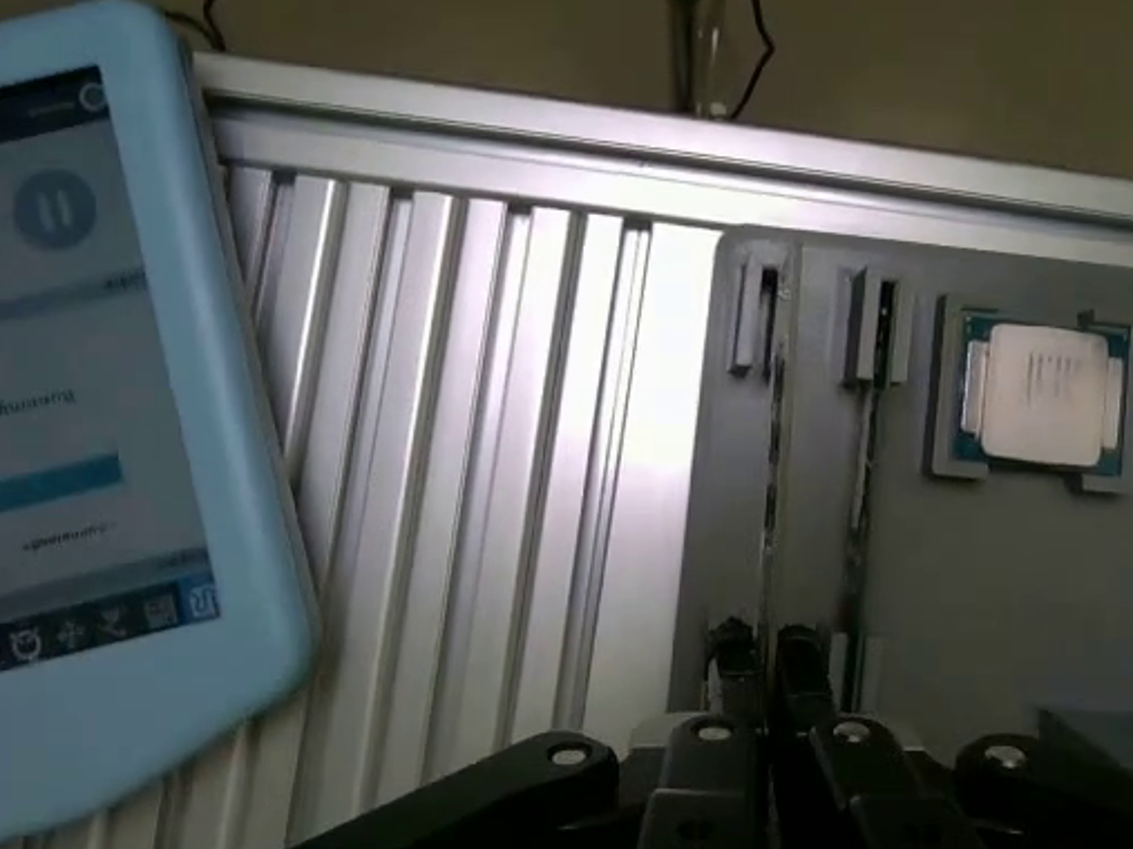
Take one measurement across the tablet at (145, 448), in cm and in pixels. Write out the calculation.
Physical size ≈ 21.8 cm
Edge pixels: (145, 10), (145, 783)
Size in pixels = 783 − 10 = 773 px
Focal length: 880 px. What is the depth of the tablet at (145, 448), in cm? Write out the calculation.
Distance = focal length × physical size / size in pixels = 880 × 21.8 / 773 = 24.8 cm
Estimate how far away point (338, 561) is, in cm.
28.3
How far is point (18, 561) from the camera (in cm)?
24.6
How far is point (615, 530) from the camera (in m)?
0.283
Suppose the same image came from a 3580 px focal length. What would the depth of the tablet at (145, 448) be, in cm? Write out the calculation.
Distance = focal length × physical size / size in pixels = 3580 × 21.8 / 773 = 101.0 cm
